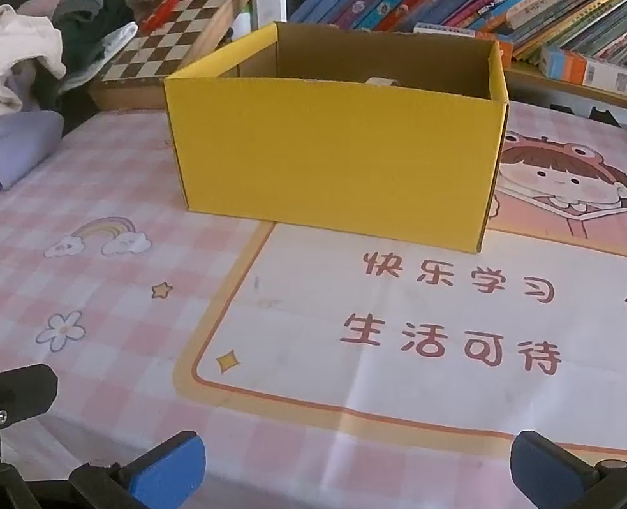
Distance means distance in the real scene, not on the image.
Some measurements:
How far is it from pixel [508, 76] over to pixel [460, 192]?
Answer:
About 0.420 m.
Range to pixel [215, 442]?
Answer:
About 0.228 m.
What's the distance from my viewpoint to the yellow cardboard box at [335, 159]?
Answer:
About 0.325 m.
Depth reading at the printed mat at [499, 331]?
Answer:
About 0.280 m.
Length of the straight line joining the yellow cardboard box at [335, 159] and the printed mat at [499, 331]?
Answer:
About 0.158 m.
